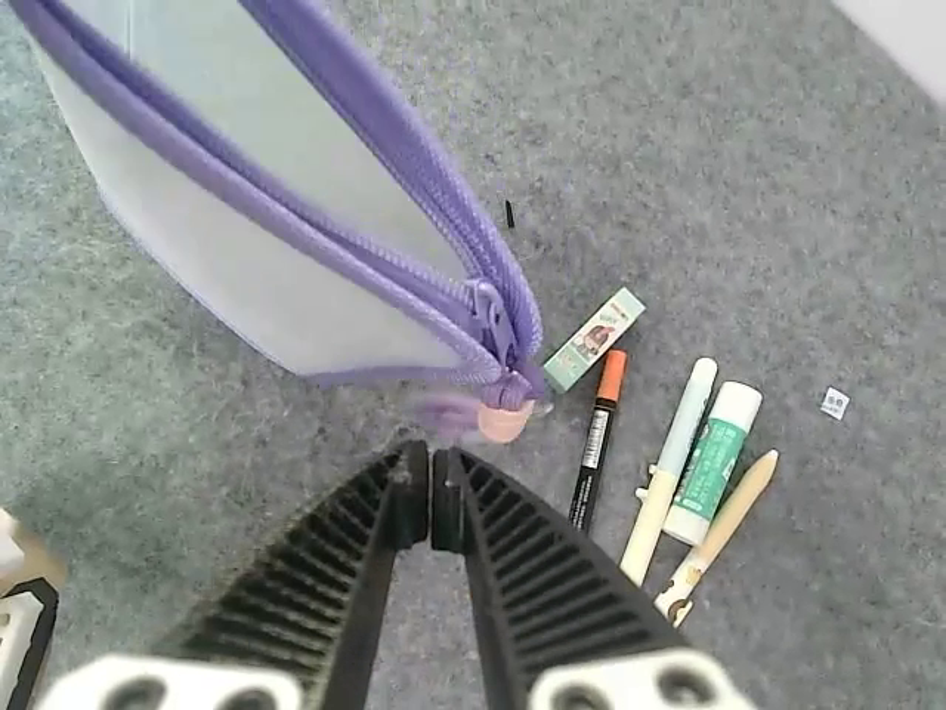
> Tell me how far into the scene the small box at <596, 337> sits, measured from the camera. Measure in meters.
0.339 meters
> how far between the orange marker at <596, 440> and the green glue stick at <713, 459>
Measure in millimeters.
56 millimeters
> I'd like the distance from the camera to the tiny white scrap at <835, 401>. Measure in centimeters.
35.0 centimeters
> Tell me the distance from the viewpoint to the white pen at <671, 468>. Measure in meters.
0.327 meters
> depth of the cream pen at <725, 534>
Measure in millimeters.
326 millimeters
